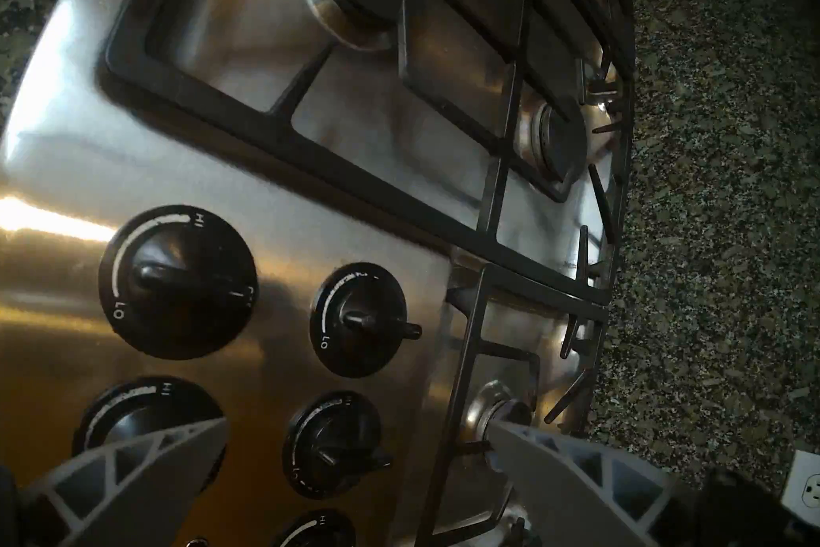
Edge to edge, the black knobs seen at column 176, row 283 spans 6.7cm.
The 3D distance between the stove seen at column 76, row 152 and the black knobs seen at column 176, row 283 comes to 6.8cm.
